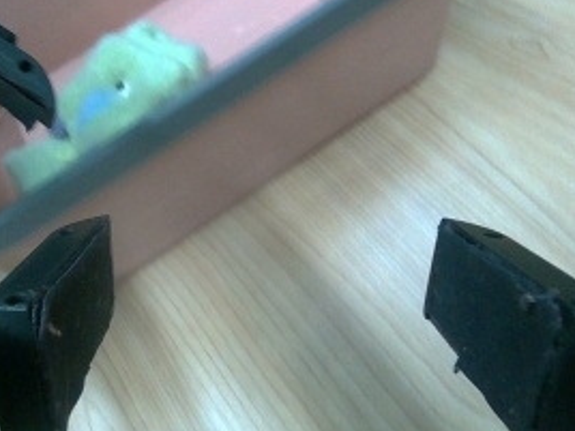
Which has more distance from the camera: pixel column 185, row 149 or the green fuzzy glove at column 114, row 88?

The green fuzzy glove at column 114, row 88.

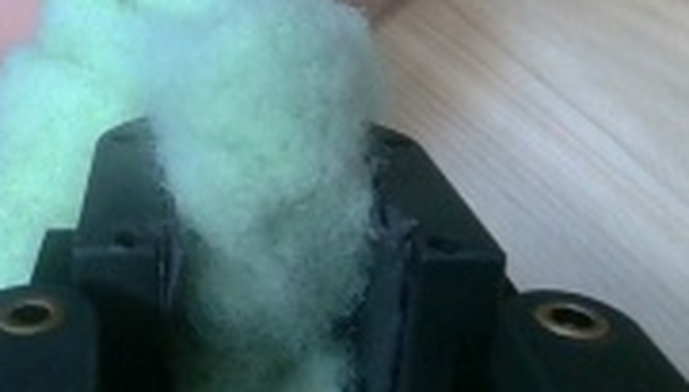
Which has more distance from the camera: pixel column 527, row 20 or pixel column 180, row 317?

Pixel column 527, row 20.

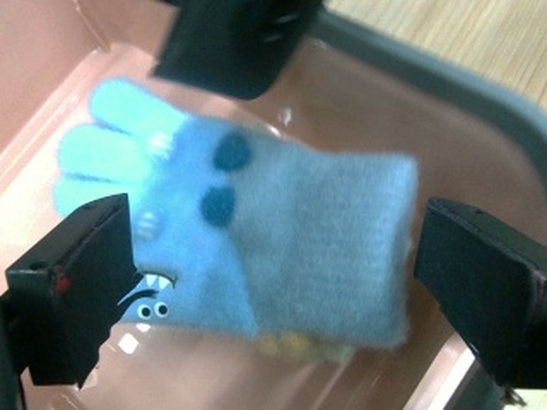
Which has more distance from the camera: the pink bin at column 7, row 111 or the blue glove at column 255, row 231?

The pink bin.

